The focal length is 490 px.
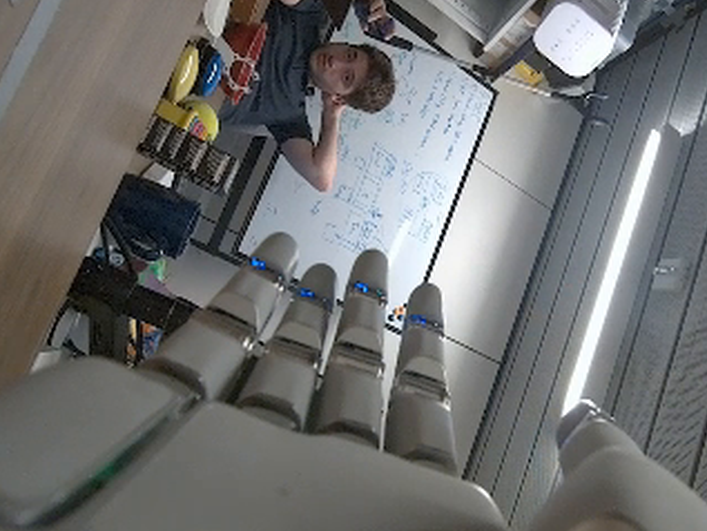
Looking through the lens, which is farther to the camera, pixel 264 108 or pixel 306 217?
pixel 306 217

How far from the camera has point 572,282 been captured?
2.26 meters

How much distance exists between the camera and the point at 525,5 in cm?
208.7

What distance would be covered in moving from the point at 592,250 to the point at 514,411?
81.6 cm

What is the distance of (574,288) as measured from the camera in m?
2.22

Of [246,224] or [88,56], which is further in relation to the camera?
[246,224]

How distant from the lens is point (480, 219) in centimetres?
250.2

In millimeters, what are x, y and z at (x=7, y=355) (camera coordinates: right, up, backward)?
(-261, -68, -434)

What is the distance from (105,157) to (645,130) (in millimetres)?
2396

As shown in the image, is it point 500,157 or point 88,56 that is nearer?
point 88,56

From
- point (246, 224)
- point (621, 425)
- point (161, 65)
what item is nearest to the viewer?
point (161, 65)

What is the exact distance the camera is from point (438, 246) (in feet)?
7.52

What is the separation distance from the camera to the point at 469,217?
248.6 centimetres

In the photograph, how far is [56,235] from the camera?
43.5cm

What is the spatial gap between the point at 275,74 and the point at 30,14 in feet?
5.05

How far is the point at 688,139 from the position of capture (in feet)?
6.35

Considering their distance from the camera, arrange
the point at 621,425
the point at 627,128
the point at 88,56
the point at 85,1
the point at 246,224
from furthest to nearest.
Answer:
the point at 627,128 → the point at 246,224 → the point at 621,425 → the point at 88,56 → the point at 85,1

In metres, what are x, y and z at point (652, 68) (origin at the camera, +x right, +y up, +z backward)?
(1.486, 0.908, -2.332)

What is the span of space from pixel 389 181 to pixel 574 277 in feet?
3.22

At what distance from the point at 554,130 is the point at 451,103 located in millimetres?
718

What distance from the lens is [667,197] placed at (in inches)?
76.00

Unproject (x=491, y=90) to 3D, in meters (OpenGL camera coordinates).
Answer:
(0.681, 0.776, -2.398)

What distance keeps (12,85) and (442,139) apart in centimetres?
214.9
